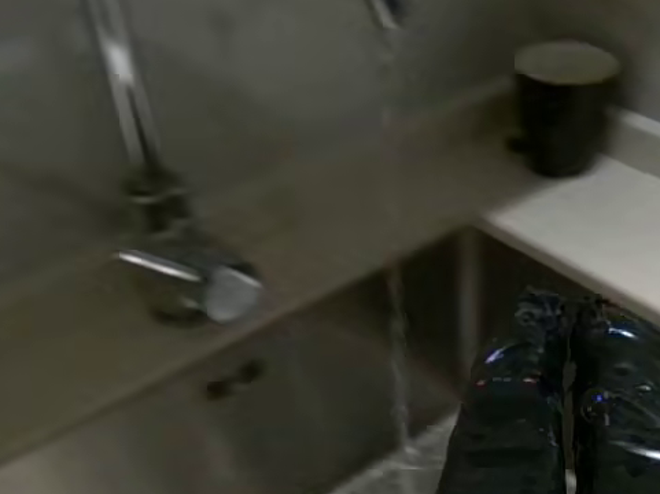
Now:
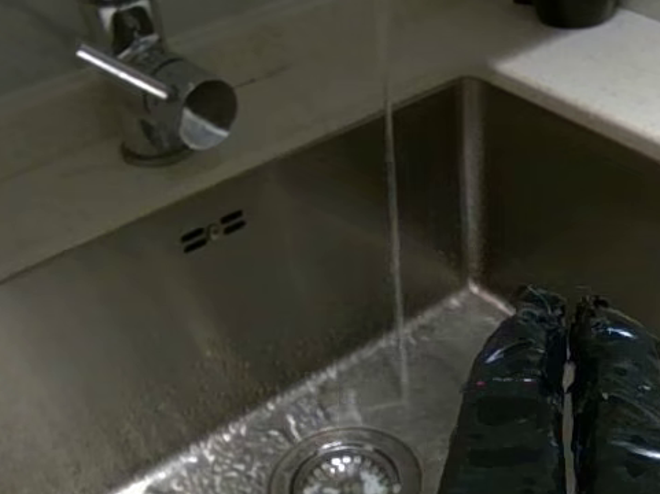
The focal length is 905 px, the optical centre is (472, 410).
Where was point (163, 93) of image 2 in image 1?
[194, 277]
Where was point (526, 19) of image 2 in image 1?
[518, 168]
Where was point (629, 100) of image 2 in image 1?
[612, 256]
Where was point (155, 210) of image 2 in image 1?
[183, 368]
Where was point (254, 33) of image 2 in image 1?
[271, 193]
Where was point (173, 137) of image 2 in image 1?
[200, 310]
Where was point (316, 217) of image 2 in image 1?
[327, 360]
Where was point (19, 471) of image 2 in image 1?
out of view
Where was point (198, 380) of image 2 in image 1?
out of view
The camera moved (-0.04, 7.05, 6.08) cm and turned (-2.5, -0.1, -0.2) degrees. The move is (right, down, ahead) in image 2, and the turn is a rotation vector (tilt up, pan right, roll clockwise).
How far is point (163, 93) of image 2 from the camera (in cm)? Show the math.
In image 1: (194, 277)
Lens distortion: small
Without the rotation = (194, 277) rotated by (2.5, 0.1, 0.2) degrees = (194, 235)
Shift in y = 235 - 93 = 142 px
Pixels from centre = 235 - 410 = -175 px
Depth = (focal length · move down - pixels from centre · move ahead) / shift = (905 · 7.05 - (-175) · 6.08) / 142 = (6380.25 - (-1064)) / 142 = 7444.25 / 142 = 52.4 cm
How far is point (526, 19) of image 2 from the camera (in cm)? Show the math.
In image 1: (518, 168)
Lens distortion: small
Without the rotation = (518, 168) rotated by (2.5, 0.1, 0.2) degrees = (521, 125)
Shift in y = 125 - 19 = 106 px
Pixels from centre = 125 - 410 = -285 px
Depth = (focal length · move down - pixels from centre · move ahead) / shift = (905 · 7.05 - (-285) · 6.08) / 106 = (6380.25 - (-1732.8)) / 106 = 8113.05 / 106 = 76.5 cm
